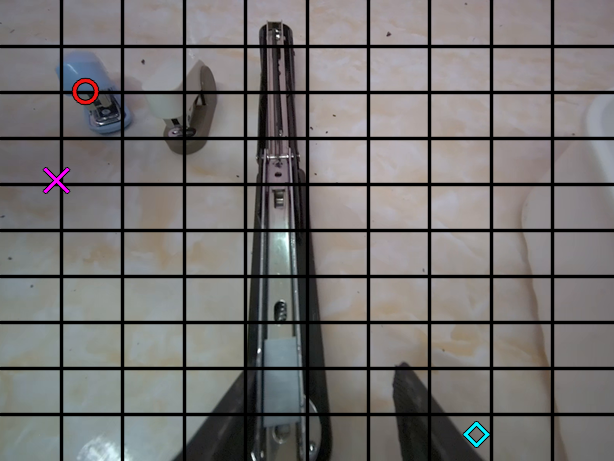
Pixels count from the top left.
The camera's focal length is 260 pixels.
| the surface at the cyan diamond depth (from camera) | 11 centimeters |
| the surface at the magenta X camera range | 18 centimeters |
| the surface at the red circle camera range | 18 centimeters |
